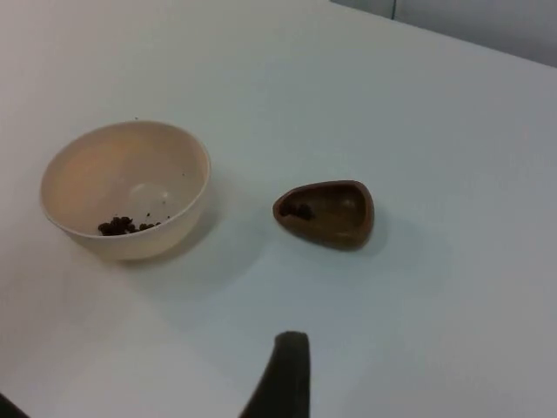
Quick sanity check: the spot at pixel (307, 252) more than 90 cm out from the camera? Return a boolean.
False
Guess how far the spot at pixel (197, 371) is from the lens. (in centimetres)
41.2 cm.
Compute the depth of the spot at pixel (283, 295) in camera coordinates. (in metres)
0.455 m.
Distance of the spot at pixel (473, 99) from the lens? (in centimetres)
63.3 cm.
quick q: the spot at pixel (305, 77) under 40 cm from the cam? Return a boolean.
False
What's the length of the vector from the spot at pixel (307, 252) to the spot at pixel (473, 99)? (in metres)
0.306 m.
